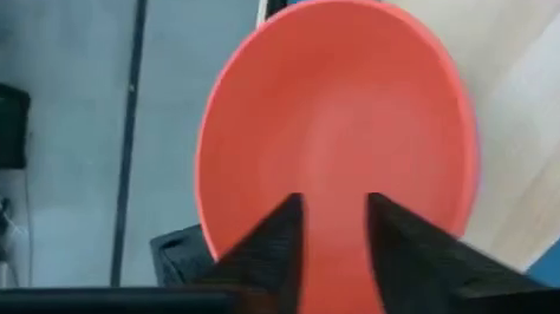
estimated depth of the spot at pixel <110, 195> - 80.9 in
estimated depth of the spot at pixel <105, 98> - 82.8 in
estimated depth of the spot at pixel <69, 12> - 91.6 in
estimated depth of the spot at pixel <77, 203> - 86.8 in
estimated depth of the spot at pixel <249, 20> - 63.6 in
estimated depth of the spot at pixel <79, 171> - 86.8 in
